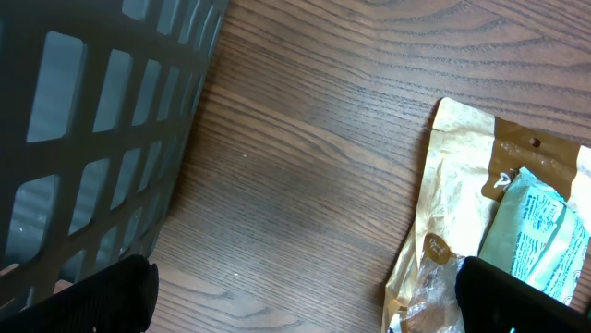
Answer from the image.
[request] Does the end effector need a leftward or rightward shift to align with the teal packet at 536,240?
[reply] right
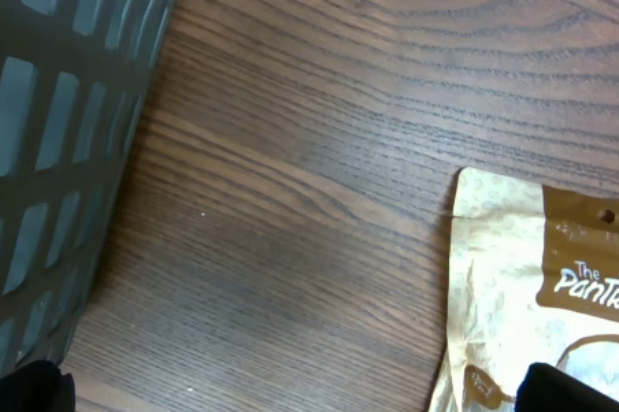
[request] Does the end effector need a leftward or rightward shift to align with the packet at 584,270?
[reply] right
